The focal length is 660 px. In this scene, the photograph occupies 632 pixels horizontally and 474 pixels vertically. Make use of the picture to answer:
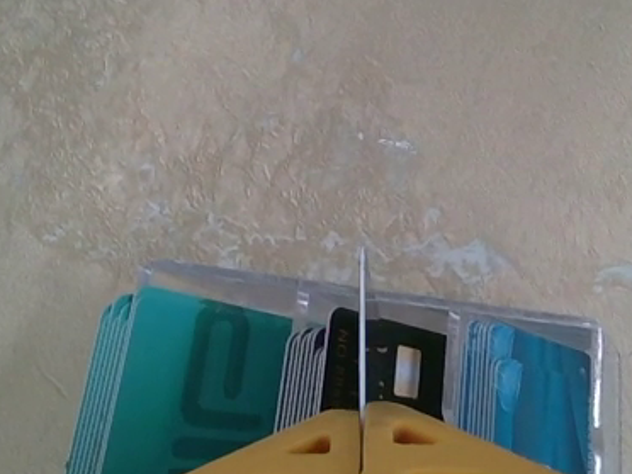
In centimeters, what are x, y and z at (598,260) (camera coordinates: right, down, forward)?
(8.5, 0.7, 19.4)

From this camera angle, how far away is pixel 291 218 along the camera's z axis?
20.8cm

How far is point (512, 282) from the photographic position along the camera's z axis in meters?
0.195

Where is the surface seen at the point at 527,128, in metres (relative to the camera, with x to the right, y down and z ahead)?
(0.068, -0.035, 0.207)

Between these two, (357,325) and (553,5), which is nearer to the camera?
(357,325)

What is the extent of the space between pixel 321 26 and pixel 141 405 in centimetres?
14.5

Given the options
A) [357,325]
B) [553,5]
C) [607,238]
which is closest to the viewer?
[357,325]

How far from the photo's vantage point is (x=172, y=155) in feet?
0.716

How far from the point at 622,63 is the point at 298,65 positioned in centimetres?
10.8

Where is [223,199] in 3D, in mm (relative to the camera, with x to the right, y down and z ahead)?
(-29, -12, 212)

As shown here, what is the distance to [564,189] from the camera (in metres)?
0.201

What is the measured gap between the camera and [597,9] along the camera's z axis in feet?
0.706

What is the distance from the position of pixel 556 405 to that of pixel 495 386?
1.8 centimetres

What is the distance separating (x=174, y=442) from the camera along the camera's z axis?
133 mm

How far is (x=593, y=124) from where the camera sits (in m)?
0.205

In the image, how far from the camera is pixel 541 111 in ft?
0.683

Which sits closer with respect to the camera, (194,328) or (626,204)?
(194,328)

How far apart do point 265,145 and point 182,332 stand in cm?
9.4

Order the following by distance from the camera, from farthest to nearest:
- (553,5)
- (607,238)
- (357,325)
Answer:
(553,5), (607,238), (357,325)

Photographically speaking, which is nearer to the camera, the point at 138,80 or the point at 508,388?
the point at 508,388

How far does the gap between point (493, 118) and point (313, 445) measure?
0.502 ft

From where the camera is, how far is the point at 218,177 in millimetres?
215
